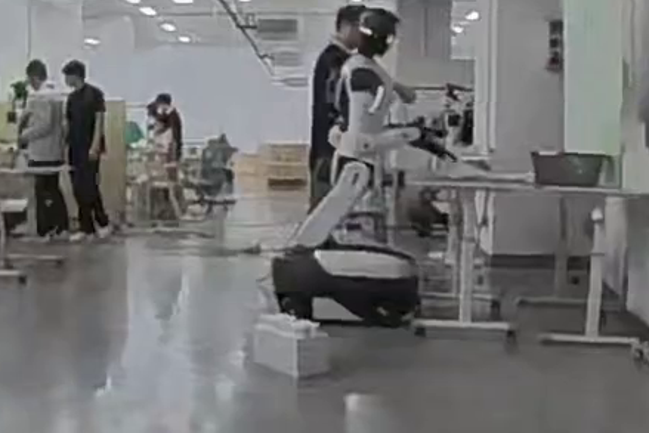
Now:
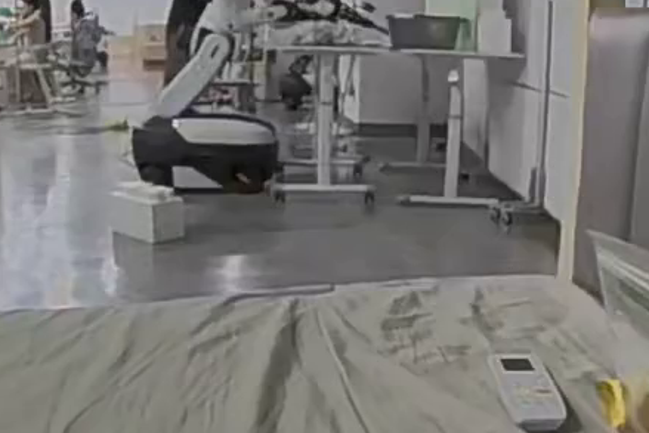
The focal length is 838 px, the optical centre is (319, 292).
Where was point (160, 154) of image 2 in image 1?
[300, 285]
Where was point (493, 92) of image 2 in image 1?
[633, 228]
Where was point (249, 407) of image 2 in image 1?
out of view
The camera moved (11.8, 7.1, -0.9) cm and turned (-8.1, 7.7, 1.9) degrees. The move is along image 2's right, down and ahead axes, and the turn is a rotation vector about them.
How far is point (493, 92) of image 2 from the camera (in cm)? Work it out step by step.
Match in image 1: (633, 228)
Lens distortion: too large to triangulate
Depth ≈ 401.5 cm
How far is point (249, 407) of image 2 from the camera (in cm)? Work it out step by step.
Match in image 1: out of view, so can't triangulate
Depth ≈ 70.8 cm
